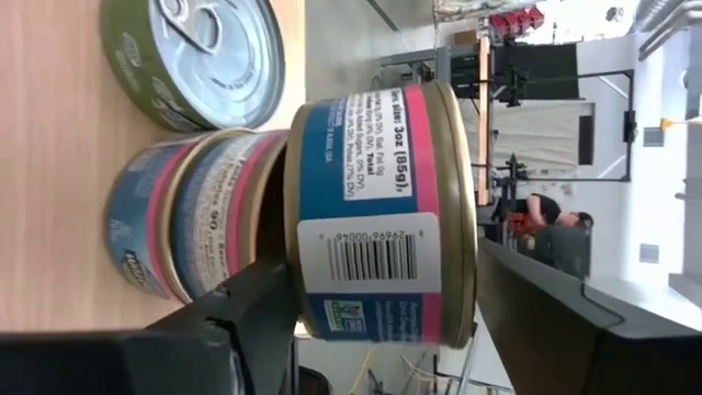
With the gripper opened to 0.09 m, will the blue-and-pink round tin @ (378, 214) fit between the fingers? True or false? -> True
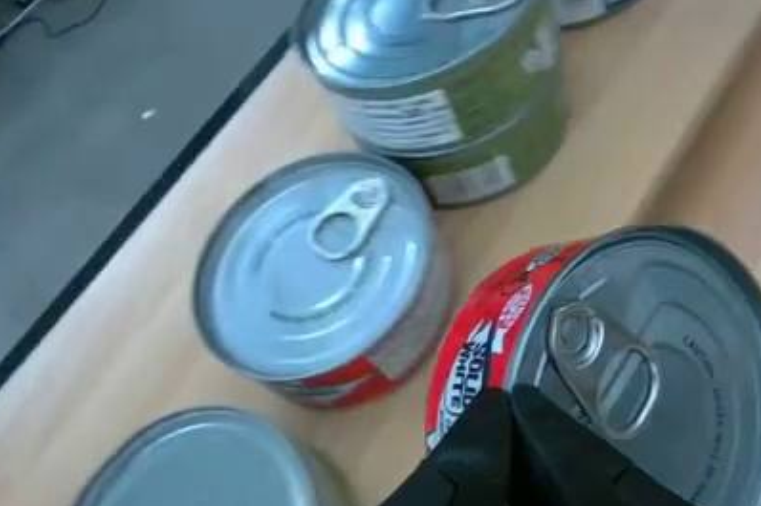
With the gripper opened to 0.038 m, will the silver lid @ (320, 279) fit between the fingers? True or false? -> False
